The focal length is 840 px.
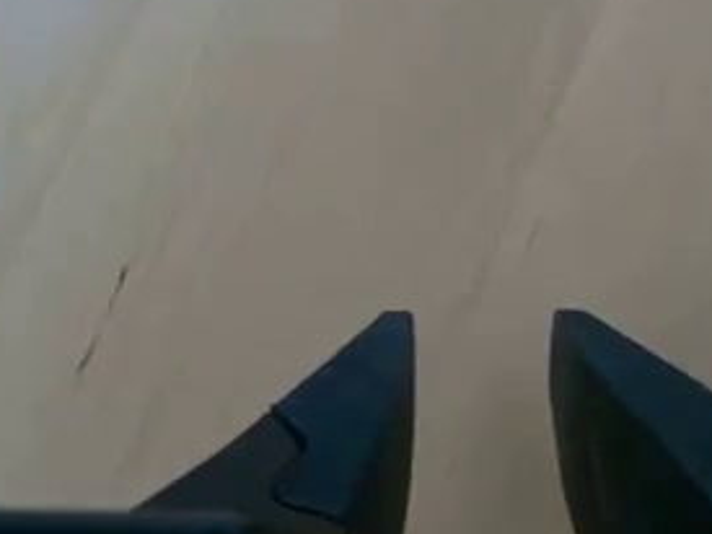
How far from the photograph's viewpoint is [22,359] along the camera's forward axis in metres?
0.17

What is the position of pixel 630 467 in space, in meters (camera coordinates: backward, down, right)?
(-0.076, 0.018, 0.025)

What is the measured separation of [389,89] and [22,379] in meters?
0.09

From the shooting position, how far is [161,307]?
162 mm

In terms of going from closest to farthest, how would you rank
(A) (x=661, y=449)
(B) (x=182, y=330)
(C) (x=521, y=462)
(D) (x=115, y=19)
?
1. (A) (x=661, y=449)
2. (C) (x=521, y=462)
3. (B) (x=182, y=330)
4. (D) (x=115, y=19)

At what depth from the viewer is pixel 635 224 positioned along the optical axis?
13.7 cm

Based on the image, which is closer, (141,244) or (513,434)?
(513,434)

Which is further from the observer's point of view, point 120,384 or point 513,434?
point 120,384

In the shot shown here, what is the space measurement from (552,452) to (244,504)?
0.272 ft

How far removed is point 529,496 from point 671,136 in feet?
0.21

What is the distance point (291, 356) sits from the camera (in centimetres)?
15.1

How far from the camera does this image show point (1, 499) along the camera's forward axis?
16.3 cm

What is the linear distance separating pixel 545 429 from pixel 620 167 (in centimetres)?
4.5

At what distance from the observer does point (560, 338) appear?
103mm

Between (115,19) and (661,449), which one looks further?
(115,19)

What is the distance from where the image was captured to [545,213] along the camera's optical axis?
0.467 ft

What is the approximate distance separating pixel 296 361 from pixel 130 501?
0.129 ft

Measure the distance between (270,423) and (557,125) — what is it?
0.09 meters

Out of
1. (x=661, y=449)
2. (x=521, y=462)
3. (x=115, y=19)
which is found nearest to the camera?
(x=661, y=449)

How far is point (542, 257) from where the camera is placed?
0.14 m

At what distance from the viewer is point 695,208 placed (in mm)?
135

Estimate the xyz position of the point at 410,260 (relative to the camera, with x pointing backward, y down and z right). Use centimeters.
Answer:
(-14.8, -0.1, 1.0)

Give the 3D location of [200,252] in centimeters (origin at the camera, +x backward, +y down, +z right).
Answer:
(-16.2, -0.3, -2.9)
